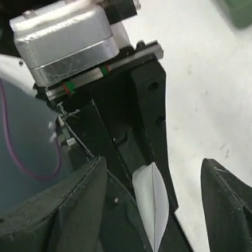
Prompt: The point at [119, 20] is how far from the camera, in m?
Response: Maybe 0.147 metres.

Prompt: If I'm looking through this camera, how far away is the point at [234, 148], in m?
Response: Close to 0.468 metres.

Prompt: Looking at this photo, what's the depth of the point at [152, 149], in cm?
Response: That's 22.4 centimetres.

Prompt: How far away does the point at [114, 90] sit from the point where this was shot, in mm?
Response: Roughly 201 millimetres.

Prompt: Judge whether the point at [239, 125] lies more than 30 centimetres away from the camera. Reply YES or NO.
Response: YES.

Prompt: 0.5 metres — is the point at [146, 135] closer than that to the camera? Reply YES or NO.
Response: YES.

